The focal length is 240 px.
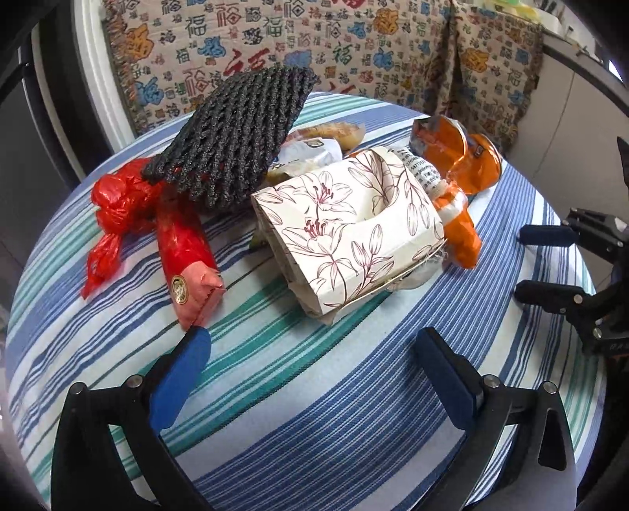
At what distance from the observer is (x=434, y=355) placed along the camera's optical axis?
8.9 centimetres

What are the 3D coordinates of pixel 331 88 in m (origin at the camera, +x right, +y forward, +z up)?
(0.052, 0.525, 0.454)

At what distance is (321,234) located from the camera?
0.314 feet

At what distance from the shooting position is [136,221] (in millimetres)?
137

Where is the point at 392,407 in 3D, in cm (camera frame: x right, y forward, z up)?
(3.8, 9.6, -7.0)

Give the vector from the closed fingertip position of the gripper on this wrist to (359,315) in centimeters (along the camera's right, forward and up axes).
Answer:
(2.5, -0.7, 0.6)

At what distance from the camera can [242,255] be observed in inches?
5.69

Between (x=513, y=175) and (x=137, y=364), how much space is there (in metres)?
0.417

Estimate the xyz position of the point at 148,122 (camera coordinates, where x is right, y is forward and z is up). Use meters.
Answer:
(-0.370, 0.391, 0.311)

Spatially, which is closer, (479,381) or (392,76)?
(479,381)

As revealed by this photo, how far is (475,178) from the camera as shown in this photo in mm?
159

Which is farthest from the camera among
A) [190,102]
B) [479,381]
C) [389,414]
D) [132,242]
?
[190,102]

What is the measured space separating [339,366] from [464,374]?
59 millimetres

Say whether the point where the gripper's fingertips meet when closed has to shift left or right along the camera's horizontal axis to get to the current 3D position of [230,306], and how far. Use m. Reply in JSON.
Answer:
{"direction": "left", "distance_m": 0.044}

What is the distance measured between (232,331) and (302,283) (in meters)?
0.052

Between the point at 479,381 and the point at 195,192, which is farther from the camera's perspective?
the point at 195,192

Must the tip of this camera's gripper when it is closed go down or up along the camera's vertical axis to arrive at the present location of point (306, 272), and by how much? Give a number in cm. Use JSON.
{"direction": "up", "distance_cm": 3.0}

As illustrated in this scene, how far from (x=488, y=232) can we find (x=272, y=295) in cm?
17.4

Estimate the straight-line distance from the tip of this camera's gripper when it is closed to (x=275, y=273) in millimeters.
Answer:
35

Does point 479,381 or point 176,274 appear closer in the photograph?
point 479,381

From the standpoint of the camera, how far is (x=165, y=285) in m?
0.132

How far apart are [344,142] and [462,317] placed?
14.4 cm

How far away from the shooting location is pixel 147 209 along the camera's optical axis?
14.4 centimetres

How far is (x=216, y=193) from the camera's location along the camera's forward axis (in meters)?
0.115

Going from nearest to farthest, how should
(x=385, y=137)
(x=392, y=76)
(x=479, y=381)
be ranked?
(x=479, y=381), (x=385, y=137), (x=392, y=76)

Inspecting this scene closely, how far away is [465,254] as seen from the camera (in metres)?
0.120

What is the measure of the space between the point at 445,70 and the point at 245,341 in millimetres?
908
